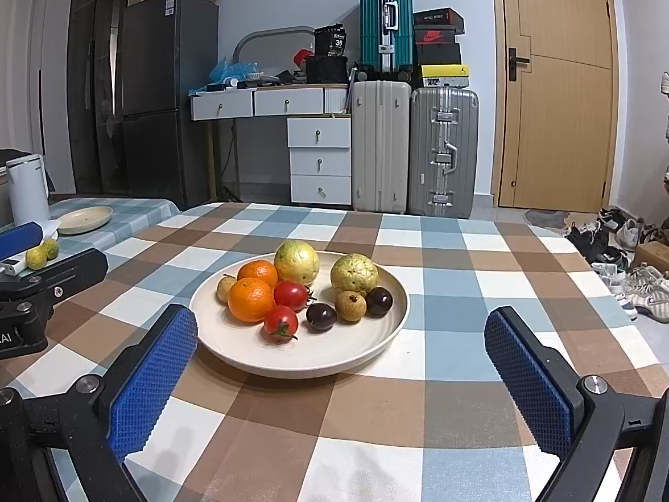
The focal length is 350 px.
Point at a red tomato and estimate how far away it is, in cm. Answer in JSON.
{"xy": [282, 324], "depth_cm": 26.8}
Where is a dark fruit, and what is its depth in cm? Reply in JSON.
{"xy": [380, 301], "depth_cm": 30.7}
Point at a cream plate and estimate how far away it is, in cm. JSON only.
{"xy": [317, 355], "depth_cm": 26.2}
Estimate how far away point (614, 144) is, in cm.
193.3
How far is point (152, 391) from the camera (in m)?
0.074
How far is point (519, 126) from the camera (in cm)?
208.2
